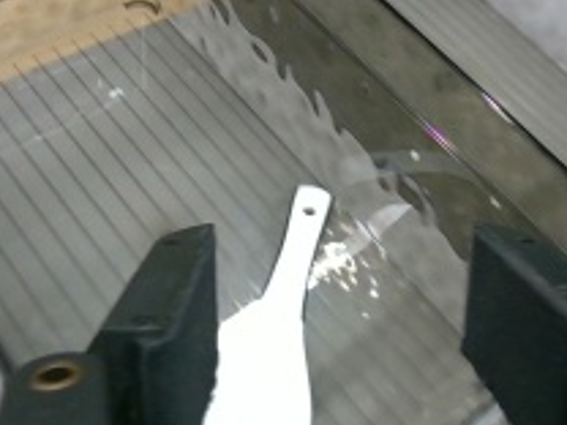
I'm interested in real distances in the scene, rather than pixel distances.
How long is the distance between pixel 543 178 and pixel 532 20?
18.1 centimetres

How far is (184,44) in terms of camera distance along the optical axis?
1.007ft

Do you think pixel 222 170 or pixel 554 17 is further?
pixel 554 17

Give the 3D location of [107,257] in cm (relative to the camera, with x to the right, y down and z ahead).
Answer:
(-7.1, 1.8, 23.9)

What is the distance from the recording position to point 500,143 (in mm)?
223

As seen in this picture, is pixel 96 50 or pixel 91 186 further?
pixel 96 50

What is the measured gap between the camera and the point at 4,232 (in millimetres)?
236

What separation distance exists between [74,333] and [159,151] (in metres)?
0.091

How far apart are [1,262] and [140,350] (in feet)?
0.603

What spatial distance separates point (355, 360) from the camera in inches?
9.30

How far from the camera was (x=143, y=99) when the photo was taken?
0.284 m

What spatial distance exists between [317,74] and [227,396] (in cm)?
13.0

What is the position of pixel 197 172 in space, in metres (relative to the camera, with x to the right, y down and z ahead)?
(-0.038, -0.018, 0.269)

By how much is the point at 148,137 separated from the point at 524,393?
0.726ft

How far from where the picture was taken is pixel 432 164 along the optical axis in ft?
0.703

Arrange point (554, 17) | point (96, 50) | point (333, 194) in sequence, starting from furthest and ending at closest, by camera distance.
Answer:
point (554, 17) → point (96, 50) → point (333, 194)

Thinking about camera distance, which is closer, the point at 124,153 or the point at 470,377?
the point at 470,377

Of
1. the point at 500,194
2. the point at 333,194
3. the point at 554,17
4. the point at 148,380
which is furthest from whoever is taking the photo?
the point at 554,17

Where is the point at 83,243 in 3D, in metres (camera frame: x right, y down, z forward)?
(-0.081, 0.013, 0.241)

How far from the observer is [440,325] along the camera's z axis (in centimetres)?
25.1

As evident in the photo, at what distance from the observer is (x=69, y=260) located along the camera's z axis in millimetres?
236

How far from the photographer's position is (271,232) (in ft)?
0.851

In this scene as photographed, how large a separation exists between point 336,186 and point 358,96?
2.21 inches
